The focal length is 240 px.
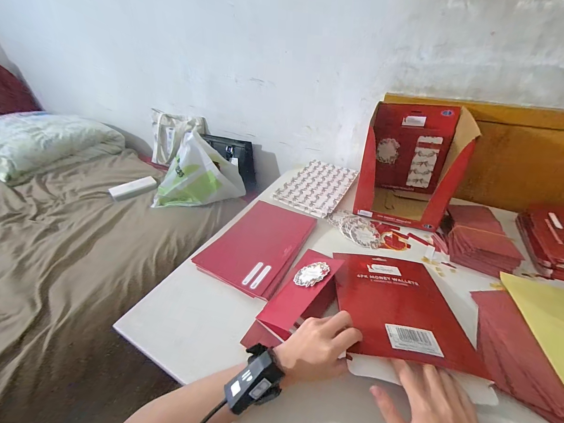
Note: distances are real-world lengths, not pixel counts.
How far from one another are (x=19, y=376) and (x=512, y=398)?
830mm

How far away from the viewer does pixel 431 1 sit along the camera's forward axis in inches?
22.80

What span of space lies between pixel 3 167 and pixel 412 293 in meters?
1.563

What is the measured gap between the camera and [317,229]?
1.984 ft

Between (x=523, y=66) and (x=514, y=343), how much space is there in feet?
1.982

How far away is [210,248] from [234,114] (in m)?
0.678

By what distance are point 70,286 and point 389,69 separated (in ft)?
3.386

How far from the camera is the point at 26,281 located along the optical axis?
24.45 inches

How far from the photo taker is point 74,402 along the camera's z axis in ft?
1.700

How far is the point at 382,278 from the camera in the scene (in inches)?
18.29

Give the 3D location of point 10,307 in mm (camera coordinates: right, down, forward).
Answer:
(-627, 222, 563)

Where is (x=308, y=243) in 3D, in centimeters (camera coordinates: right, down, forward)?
(6.1, 7.5, 57.0)

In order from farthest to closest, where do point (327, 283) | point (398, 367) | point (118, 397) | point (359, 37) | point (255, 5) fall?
point (255, 5) → point (359, 37) → point (118, 397) → point (327, 283) → point (398, 367)

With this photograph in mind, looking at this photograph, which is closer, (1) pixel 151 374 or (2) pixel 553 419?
(2) pixel 553 419

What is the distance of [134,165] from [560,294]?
56.92 inches

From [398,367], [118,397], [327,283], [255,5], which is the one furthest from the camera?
[255,5]

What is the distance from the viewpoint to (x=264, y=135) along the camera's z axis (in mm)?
1002

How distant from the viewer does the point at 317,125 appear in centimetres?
86.7

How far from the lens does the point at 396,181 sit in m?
0.736

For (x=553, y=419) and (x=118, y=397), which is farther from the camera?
(x=118, y=397)

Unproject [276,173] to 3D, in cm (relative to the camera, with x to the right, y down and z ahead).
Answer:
(-2.3, -16.7, 106.3)

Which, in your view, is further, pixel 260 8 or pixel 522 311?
pixel 260 8

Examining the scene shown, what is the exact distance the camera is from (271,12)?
758mm
